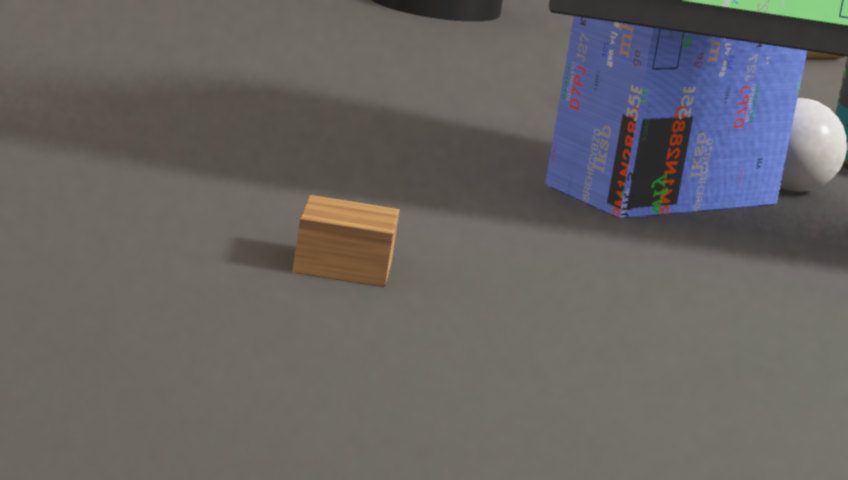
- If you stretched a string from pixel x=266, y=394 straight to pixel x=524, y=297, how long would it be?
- 15.1 cm
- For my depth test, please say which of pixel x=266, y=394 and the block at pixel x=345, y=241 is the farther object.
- the block at pixel x=345, y=241
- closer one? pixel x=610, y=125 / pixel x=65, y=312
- pixel x=65, y=312
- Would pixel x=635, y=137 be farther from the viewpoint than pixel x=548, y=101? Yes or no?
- no
